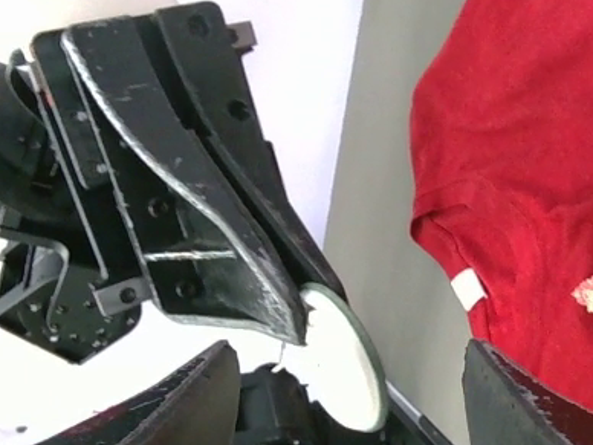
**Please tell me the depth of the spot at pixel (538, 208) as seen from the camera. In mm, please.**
357 millimetres

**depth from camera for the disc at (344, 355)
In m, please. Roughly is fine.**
0.16 metres

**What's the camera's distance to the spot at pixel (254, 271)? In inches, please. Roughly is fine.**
7 inches

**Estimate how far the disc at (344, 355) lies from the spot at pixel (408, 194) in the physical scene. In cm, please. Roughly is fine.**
40 centimetres

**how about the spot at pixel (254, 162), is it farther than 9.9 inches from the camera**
no

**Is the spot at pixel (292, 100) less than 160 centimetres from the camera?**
yes

